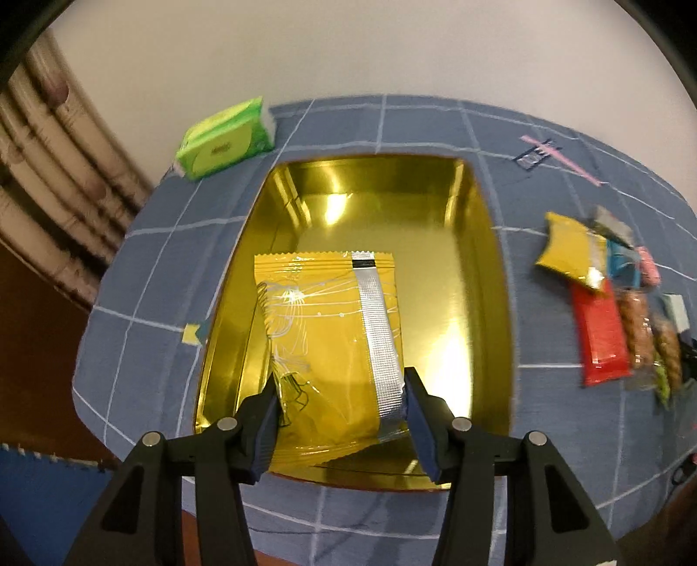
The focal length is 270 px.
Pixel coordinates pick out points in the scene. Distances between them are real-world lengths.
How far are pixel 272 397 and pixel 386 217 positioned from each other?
185 millimetres

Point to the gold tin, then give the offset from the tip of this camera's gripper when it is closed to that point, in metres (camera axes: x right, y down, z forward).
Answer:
(479, 270), offset (0.104, -0.058, 0.055)

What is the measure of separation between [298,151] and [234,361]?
266mm

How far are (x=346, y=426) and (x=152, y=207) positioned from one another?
426 mm

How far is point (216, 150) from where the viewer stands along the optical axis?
0.943 feet

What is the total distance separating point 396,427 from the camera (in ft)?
0.34

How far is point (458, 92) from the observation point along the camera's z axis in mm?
313

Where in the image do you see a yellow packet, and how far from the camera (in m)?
(322, 322), 0.111 m

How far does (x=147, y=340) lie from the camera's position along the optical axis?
21.7 cm

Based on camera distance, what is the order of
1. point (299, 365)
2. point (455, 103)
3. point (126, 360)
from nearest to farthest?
1. point (299, 365)
2. point (126, 360)
3. point (455, 103)

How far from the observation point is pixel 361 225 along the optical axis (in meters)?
0.23

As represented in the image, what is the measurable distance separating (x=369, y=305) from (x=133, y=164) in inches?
34.53

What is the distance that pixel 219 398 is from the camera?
0.15m

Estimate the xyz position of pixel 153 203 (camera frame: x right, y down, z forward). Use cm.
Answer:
(-30.4, -15.6, 32.9)

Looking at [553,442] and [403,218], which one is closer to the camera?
[553,442]

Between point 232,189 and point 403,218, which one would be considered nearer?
point 403,218

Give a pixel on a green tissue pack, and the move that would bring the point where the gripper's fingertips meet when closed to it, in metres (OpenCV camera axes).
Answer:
(227, 139), offset (-0.151, -0.244, 0.147)

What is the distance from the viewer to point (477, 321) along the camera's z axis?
0.18 m

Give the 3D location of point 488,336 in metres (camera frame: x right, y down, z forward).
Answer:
(0.098, 0.024, 0.161)

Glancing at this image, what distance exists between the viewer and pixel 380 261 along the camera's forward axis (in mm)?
129
